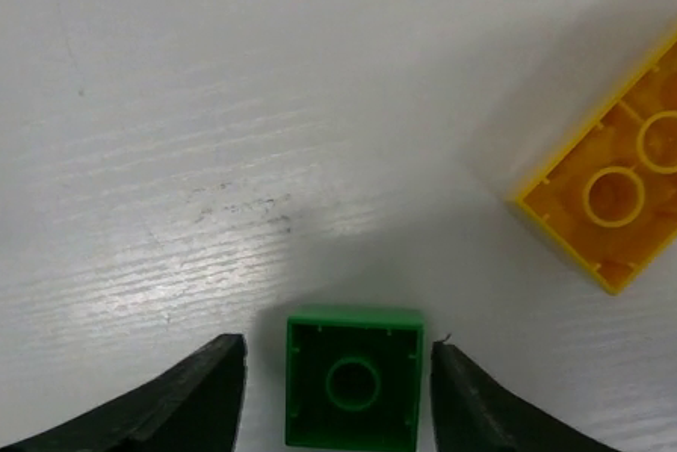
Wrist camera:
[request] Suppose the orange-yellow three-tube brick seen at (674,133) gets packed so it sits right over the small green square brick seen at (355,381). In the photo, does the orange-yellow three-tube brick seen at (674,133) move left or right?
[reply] left
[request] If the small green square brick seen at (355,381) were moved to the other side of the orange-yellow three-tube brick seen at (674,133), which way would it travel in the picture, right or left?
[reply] right
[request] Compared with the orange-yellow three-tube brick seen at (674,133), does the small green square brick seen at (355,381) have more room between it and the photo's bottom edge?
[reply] no
